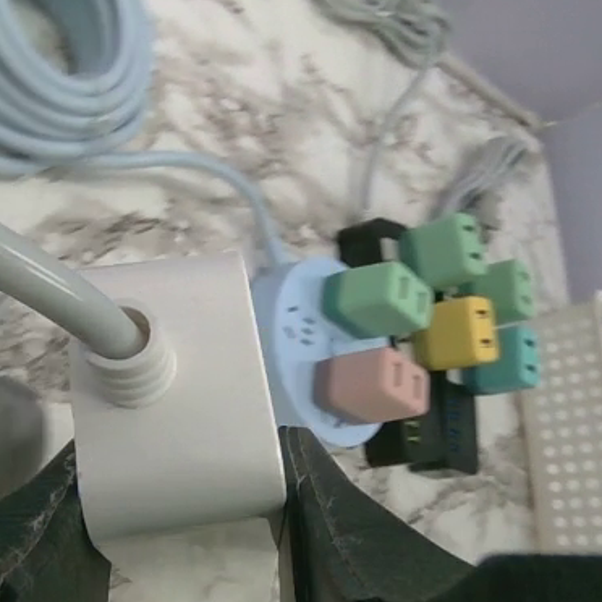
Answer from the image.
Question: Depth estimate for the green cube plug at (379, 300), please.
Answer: approx. 0.361 m

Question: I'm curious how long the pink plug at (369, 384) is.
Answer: approx. 0.057 m

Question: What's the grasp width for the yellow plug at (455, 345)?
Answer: approx. 0.049 m

